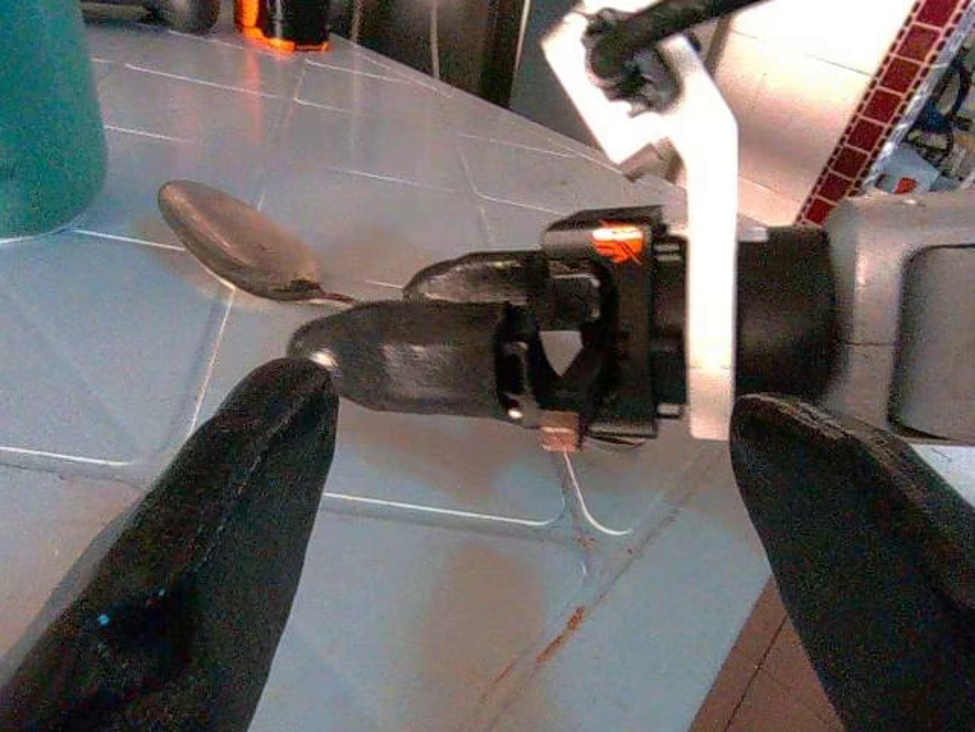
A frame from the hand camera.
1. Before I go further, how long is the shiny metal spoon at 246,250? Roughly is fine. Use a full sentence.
The estimate for the length of the shiny metal spoon at 246,250 is 7 centimetres.
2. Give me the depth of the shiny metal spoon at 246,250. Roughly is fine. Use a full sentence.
Along the camera's viewing axis, the shiny metal spoon at 246,250 is 22 centimetres out.
